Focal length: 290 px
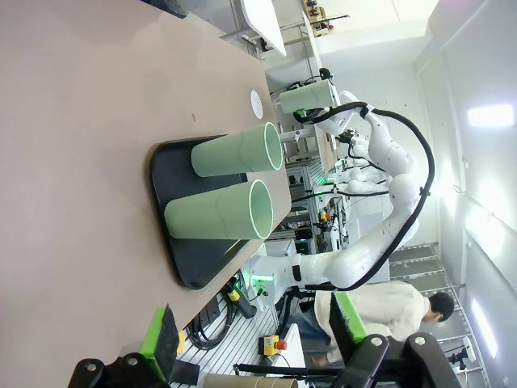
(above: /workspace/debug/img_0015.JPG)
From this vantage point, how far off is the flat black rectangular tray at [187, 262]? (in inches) It's 19.5 inches away.
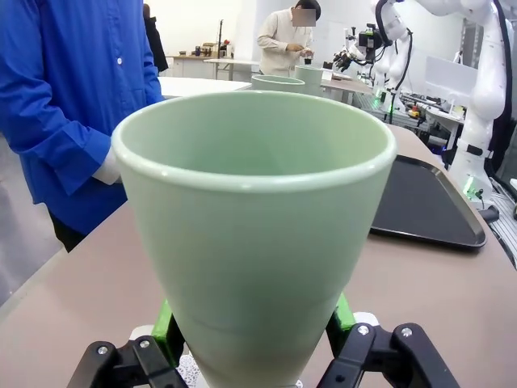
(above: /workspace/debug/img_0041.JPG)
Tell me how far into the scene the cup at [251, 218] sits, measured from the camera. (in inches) Around 2.2 inches.
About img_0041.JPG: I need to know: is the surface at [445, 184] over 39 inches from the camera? no
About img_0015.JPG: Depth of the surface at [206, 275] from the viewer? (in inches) It's 21.3 inches away.
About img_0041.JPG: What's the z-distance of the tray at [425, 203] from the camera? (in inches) Maybe 18.4 inches.
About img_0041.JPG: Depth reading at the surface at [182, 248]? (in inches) It's 2.5 inches away.
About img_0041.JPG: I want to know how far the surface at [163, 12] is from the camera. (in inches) 149.3 inches.
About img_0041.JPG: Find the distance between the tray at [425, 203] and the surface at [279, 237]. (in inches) 20.1 inches
